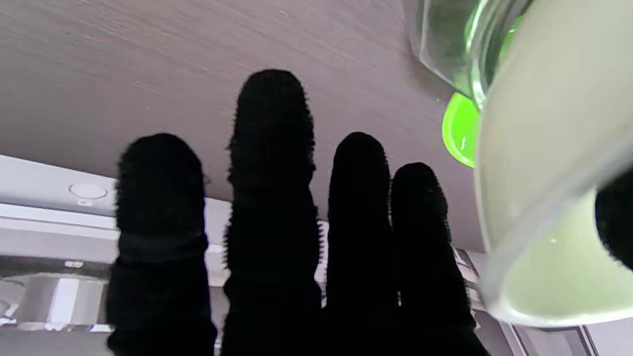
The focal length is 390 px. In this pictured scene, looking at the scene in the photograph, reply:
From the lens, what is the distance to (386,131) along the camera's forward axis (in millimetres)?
352

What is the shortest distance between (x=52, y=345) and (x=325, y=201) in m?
0.282

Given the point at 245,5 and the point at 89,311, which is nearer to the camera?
the point at 245,5

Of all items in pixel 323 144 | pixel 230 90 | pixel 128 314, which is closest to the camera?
pixel 128 314

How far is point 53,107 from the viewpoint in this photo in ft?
0.997

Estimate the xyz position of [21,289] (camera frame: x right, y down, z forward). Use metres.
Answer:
(-0.223, 0.084, 0.304)

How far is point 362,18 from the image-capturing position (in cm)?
24.5

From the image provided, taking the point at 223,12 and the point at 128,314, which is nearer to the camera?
the point at 128,314

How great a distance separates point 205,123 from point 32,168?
0.562 feet

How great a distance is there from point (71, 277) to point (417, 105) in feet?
1.042

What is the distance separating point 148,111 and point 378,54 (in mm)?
185

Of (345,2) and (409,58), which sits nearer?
(345,2)

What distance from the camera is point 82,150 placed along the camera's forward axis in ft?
1.159

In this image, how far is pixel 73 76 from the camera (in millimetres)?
278

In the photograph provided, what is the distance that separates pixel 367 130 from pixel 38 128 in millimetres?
273

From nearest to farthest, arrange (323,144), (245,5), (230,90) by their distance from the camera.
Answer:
1. (245,5)
2. (230,90)
3. (323,144)

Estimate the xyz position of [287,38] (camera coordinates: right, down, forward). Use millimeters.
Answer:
(-18, -92, 256)

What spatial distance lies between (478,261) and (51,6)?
27.33 inches

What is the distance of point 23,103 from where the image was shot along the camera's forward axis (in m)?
0.299

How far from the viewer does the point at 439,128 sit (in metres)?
0.352

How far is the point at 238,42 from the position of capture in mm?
257

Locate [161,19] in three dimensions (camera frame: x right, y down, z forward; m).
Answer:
(-0.094, -0.097, 0.240)

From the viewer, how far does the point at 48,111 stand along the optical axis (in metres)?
0.308
